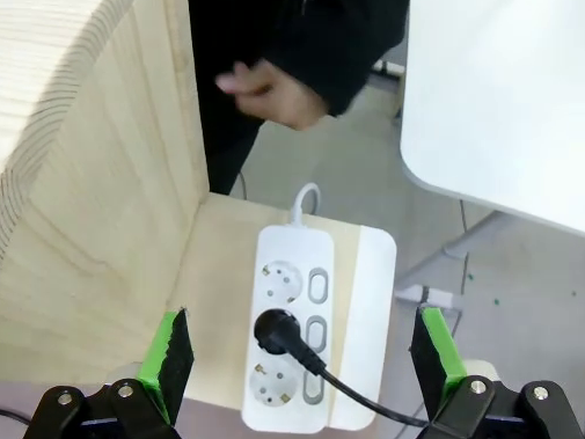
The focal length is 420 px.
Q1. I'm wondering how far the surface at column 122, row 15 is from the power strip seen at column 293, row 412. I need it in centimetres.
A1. The distance is about 30.1 cm.

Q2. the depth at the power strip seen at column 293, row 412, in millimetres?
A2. Somewhere near 316 mm.

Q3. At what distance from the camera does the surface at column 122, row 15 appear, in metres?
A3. Looks like 0.143 m.

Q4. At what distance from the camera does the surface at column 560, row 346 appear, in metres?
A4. I'd estimate 1.378 m.

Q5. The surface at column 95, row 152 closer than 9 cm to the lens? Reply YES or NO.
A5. NO

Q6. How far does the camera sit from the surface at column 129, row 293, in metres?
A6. It's 0.260 m away.

